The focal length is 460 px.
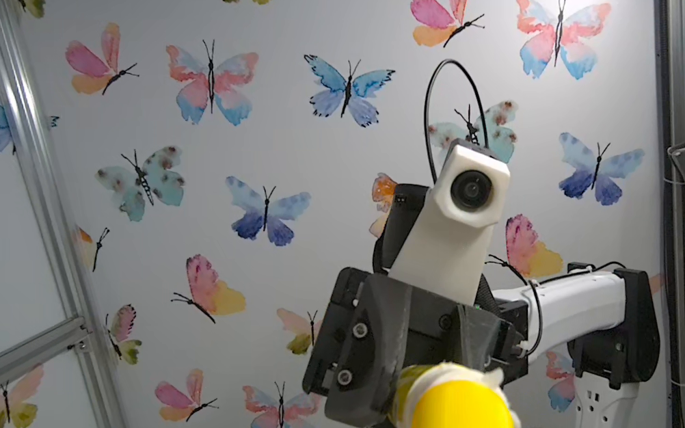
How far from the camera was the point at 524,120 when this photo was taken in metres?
0.712

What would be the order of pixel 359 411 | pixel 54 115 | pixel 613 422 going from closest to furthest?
1. pixel 359 411
2. pixel 613 422
3. pixel 54 115

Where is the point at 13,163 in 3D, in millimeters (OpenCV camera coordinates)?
(-498, -74, 874)

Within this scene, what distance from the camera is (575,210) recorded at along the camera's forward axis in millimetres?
719

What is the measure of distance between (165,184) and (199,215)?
0.072 m

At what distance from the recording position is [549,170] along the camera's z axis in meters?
0.718

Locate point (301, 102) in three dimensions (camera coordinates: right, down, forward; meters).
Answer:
(-0.057, -0.169, 0.793)

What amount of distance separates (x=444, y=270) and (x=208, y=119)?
688mm

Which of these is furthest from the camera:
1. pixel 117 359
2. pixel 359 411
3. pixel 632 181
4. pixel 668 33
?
pixel 117 359

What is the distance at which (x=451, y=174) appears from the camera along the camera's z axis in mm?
201

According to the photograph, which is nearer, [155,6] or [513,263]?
[513,263]

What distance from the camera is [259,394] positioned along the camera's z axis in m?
0.927

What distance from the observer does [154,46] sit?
0.827m

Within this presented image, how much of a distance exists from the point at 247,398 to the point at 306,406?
0.112 meters

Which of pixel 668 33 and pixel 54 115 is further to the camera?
pixel 54 115

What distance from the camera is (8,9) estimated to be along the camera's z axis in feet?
2.808

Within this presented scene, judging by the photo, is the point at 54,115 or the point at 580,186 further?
the point at 54,115

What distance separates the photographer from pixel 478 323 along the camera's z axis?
0.215 meters

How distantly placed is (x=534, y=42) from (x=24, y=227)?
0.863 m

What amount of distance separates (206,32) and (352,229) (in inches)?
14.63

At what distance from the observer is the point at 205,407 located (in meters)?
0.953

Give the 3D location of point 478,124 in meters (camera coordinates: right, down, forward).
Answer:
(0.228, -0.138, 0.731)
